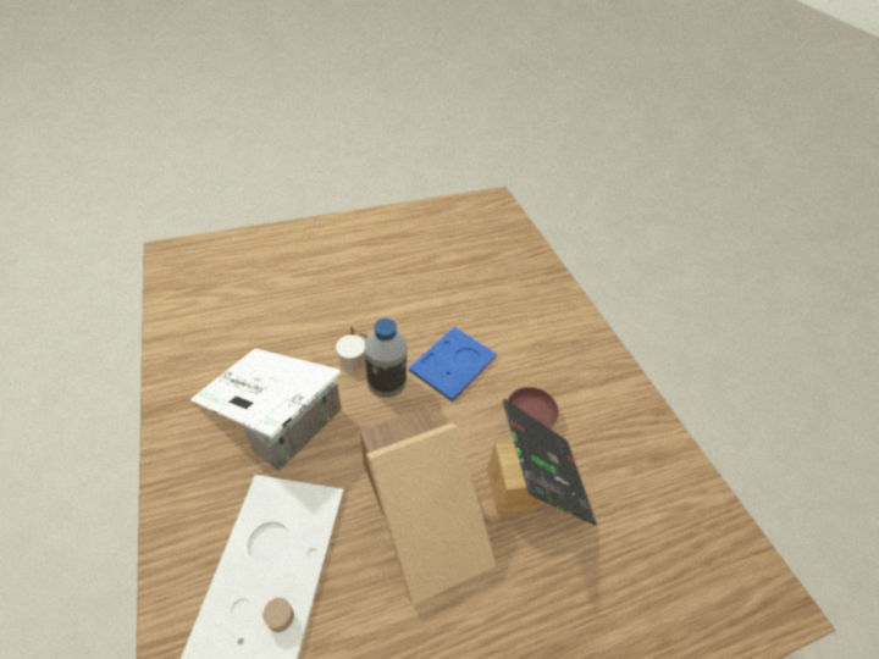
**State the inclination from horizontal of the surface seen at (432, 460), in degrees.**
41

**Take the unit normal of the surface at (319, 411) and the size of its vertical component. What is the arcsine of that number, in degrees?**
0

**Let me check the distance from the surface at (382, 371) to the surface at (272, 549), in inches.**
10

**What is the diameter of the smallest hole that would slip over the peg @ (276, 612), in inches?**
1

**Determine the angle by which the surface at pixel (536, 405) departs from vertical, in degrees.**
89

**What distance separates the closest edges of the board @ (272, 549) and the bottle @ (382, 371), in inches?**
6

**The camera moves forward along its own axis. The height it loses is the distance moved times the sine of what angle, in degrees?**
49

